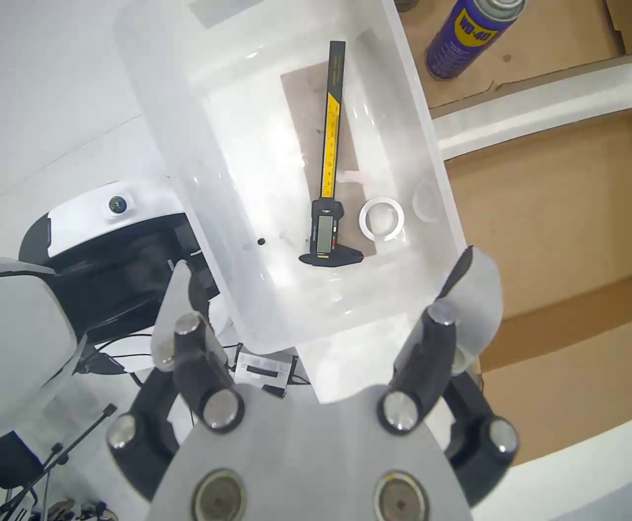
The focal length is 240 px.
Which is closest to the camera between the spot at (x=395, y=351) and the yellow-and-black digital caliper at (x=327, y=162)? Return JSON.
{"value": "yellow-and-black digital caliper at (x=327, y=162)"}
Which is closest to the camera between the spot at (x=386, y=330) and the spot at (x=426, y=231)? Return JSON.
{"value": "spot at (x=426, y=231)"}
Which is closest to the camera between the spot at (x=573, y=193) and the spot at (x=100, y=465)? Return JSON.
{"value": "spot at (x=573, y=193)"}
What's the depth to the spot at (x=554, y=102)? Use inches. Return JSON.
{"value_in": 9.4}
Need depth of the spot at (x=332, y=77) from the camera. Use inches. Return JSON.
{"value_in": 9.4}
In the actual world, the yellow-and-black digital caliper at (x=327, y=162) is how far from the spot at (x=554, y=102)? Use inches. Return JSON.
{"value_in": 10.3}
